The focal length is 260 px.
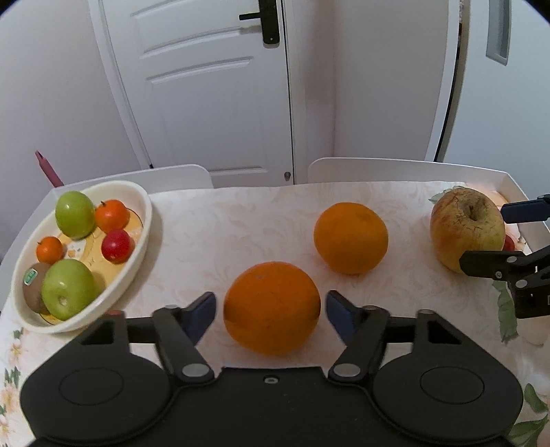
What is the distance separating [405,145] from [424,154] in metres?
0.074

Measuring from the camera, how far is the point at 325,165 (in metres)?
0.253

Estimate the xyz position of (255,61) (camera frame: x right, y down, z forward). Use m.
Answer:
(-0.064, -0.719, 0.858)

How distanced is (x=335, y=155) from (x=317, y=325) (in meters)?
1.090

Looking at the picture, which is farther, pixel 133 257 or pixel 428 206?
pixel 428 206

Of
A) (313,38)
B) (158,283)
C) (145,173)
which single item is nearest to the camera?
(158,283)

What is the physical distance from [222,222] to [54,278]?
6.63 inches

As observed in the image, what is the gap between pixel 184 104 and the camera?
100.2 centimetres

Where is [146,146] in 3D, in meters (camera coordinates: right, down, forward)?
(-0.648, -0.481, 1.163)

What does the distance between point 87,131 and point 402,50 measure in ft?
3.678

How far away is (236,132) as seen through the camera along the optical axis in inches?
44.01

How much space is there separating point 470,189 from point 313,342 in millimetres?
182

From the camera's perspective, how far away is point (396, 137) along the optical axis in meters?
0.413

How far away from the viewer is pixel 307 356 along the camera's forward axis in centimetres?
15.9

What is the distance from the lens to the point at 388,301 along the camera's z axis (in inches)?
7.09

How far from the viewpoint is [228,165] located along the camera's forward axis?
126.0 centimetres

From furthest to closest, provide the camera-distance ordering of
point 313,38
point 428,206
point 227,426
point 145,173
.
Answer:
point 313,38 > point 145,173 > point 428,206 > point 227,426

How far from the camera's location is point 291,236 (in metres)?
0.231

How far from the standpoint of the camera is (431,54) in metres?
0.221

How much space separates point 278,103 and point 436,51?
2.894 feet

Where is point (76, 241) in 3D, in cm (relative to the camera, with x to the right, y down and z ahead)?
(-23.5, 0.3, 24.5)

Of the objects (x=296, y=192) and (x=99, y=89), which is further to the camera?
(x=99, y=89)

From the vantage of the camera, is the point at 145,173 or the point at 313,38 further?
the point at 313,38
